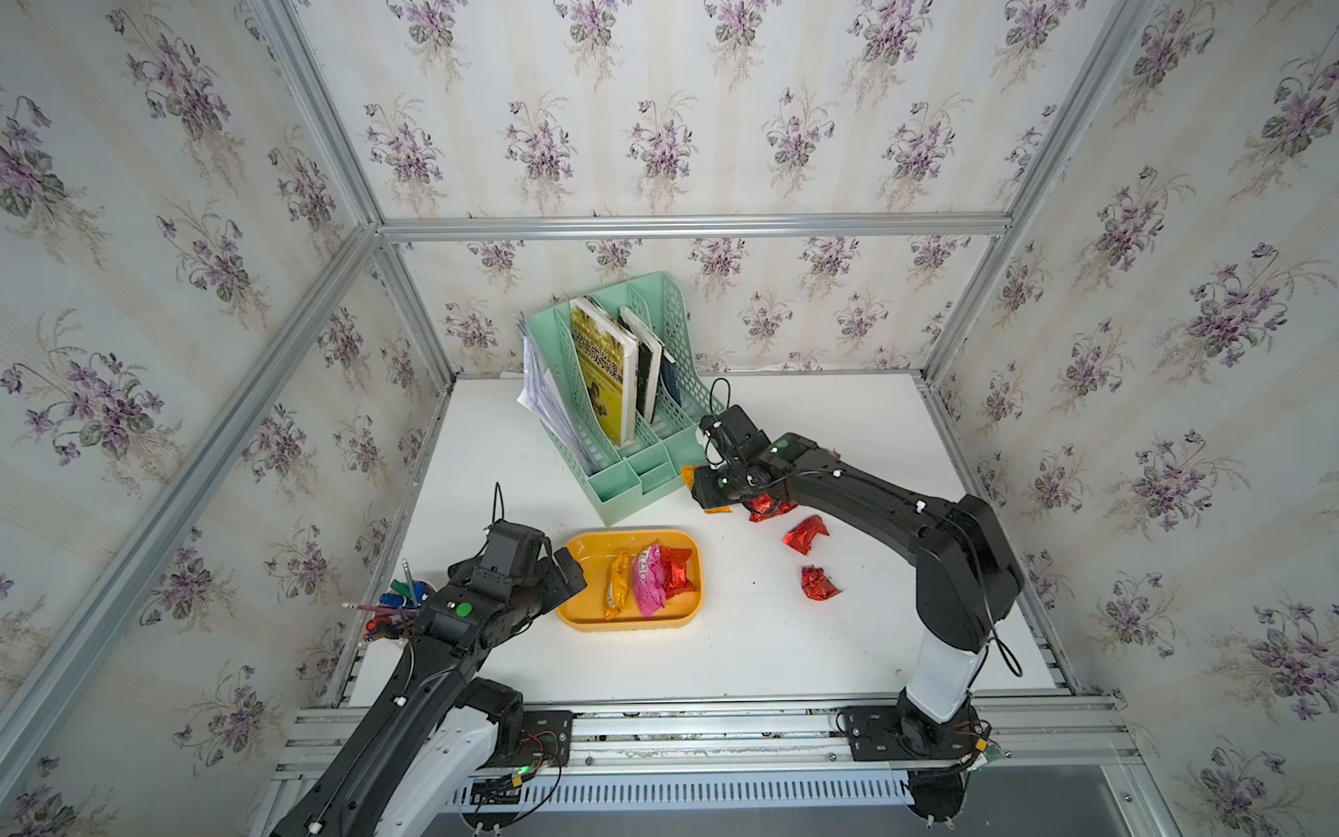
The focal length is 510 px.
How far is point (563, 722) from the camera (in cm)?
75.5
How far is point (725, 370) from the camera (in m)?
1.278
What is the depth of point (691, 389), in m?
1.165
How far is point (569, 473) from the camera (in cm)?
105.3
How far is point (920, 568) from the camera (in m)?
0.483
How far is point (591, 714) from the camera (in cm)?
77.6
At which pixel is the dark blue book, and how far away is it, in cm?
(671, 381), 105.8 cm
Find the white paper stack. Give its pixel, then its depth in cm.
(537, 393), 79.6 cm
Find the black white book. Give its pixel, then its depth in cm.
(648, 347), 98.3 cm
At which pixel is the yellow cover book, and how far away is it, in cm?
(609, 353), 94.6 cm
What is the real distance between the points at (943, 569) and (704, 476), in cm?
39.1
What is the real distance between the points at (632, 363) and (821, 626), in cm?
56.1
